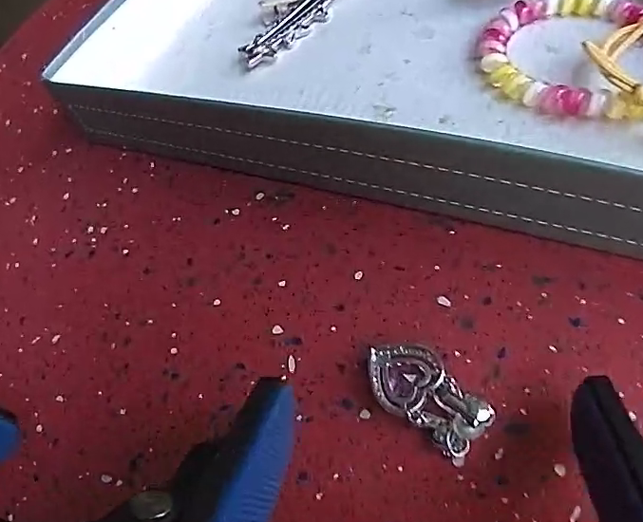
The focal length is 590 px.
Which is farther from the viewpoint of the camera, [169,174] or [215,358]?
[169,174]

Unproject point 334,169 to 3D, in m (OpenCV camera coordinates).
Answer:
(0.003, -0.026, 0.164)

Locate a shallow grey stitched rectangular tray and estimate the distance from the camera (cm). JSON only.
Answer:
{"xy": [446, 169], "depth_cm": 14.0}

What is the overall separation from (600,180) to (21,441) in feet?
0.610

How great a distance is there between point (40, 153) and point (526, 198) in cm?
21.6

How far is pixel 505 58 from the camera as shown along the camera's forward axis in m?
0.173

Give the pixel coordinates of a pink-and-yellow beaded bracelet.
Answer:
(541, 40)

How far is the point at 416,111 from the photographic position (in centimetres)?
18.2

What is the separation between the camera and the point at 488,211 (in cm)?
14.9

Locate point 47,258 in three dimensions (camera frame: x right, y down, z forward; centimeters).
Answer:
(-10.6, 0.0, 20.7)

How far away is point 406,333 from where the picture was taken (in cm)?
14.8

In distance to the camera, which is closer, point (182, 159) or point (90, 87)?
point (90, 87)

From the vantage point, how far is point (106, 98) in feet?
0.617

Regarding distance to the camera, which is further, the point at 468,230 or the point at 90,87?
the point at 90,87

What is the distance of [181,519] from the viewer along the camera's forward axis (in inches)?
3.16

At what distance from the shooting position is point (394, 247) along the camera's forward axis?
16.3 cm

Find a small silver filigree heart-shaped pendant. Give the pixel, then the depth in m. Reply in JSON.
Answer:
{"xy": [428, 398], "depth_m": 0.132}

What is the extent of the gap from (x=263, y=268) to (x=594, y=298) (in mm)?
93

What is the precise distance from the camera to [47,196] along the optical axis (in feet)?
0.745

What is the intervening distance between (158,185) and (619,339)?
0.161 m
